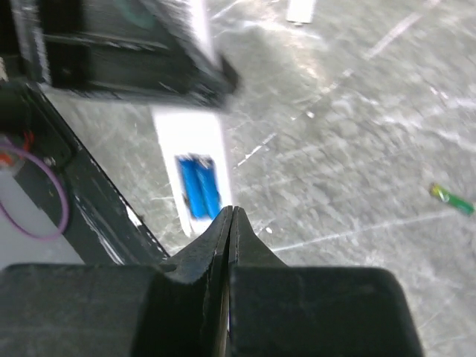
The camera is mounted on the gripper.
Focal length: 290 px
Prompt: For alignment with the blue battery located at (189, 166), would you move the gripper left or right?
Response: left

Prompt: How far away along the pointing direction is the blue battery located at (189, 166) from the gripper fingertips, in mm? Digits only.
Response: 30

